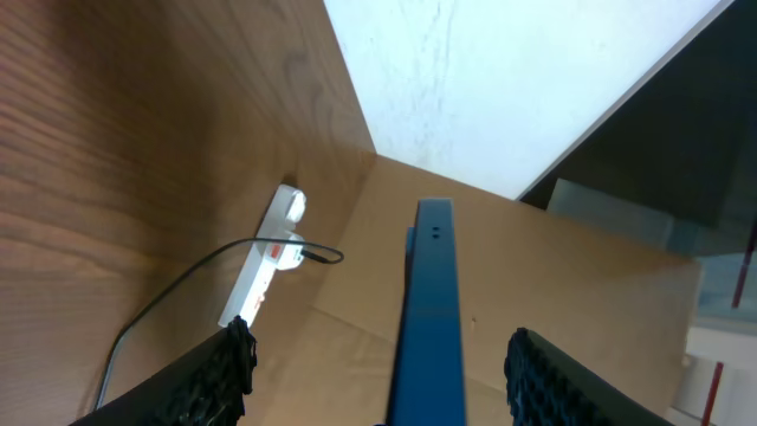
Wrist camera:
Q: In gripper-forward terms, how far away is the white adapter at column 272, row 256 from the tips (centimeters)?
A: Approximately 34.5 cm.
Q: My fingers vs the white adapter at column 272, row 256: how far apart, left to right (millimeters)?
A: It comes to 139 mm to the left.
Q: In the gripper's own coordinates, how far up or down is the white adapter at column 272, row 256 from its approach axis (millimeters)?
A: Go 192 mm down.
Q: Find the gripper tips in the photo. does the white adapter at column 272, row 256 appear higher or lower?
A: In the photo, the white adapter at column 272, row 256 appears higher than the gripper tips.
